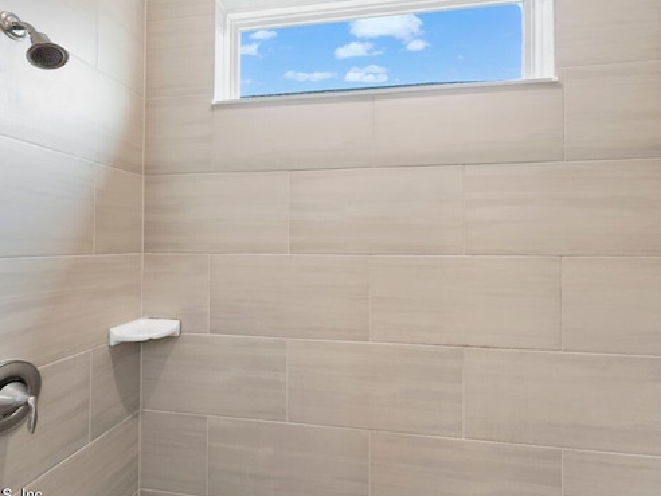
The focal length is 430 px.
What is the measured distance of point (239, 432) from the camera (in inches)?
51.5

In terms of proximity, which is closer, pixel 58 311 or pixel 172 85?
pixel 58 311

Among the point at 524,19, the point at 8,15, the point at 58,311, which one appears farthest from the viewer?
the point at 524,19

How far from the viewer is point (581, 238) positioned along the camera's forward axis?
1.13 metres

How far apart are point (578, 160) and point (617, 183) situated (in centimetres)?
11

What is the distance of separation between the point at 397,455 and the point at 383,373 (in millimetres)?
230

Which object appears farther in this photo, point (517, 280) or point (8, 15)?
point (517, 280)

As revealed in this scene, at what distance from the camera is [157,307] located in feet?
4.44

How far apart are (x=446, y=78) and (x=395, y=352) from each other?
822 mm

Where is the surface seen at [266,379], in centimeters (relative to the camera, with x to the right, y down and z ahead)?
(-19, 39, 129)

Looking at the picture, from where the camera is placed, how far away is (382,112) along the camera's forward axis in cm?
122

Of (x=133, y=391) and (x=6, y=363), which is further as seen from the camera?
(x=133, y=391)

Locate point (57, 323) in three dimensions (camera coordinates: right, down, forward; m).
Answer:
(-0.65, 0.18, 1.02)

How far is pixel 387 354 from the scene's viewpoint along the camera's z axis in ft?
4.02

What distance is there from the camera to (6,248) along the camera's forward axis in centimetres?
88

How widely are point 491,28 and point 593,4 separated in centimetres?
26

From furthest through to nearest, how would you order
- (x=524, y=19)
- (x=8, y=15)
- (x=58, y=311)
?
(x=524, y=19), (x=58, y=311), (x=8, y=15)

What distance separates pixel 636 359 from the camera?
112 centimetres

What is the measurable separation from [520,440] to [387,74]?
44.0 inches

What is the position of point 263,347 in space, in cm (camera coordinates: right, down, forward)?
(-20, 30, 129)

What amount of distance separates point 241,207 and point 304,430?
0.69 metres

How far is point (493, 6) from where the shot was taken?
1.27m

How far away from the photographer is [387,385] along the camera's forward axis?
4.02 feet
